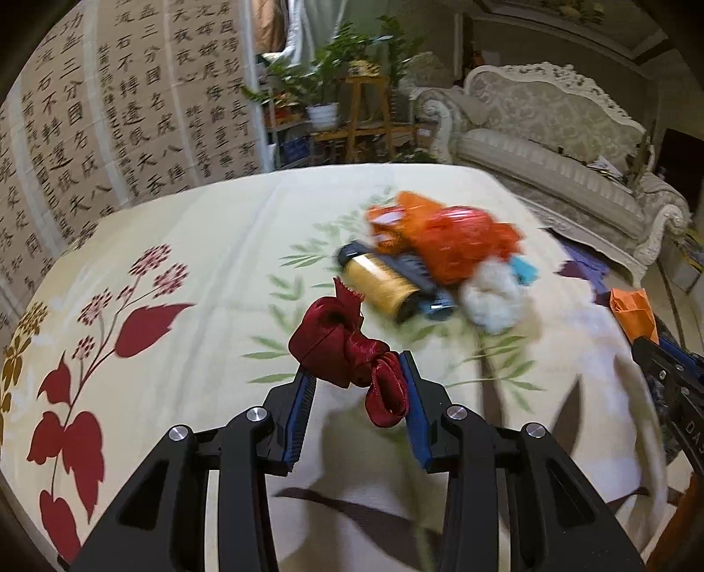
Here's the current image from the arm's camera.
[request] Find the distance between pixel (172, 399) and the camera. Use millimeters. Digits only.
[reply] 131
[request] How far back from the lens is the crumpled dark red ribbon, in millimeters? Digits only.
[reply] 104
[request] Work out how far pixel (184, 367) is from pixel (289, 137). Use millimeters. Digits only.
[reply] 1508
